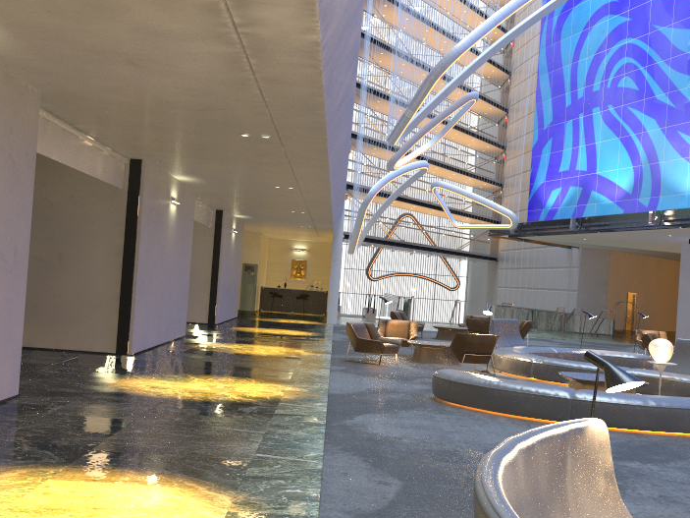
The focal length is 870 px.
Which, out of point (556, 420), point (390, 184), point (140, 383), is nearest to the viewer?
point (556, 420)

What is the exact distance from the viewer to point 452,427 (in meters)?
9.75

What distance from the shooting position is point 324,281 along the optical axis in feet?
141

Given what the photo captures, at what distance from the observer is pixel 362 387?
42.1ft

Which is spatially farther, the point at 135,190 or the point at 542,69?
the point at 542,69

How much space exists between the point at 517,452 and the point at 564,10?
39.4 m

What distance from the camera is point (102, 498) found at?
5759 millimetres

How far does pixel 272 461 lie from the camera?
24.0 feet

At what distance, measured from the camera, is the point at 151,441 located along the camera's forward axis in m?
7.78

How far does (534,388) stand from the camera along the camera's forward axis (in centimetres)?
1072

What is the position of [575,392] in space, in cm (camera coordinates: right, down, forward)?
(281, 163, 1057)

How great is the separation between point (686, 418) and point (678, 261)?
149 feet

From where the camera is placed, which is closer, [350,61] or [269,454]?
[269,454]

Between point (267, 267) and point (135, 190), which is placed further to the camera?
point (267, 267)

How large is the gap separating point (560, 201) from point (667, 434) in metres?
29.2

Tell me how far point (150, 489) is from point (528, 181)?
167ft

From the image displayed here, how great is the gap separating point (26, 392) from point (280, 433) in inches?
135

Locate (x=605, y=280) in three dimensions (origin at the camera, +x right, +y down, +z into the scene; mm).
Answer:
(13724, 1144, 45786)

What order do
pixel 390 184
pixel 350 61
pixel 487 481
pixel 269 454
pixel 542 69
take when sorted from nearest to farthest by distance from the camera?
pixel 487 481, pixel 269 454, pixel 350 61, pixel 542 69, pixel 390 184

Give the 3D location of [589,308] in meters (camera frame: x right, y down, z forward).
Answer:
(12.89, 2.59, 45.74)

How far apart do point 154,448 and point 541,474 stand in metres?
4.79

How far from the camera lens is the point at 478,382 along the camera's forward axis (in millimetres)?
11186

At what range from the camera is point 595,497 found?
152 inches
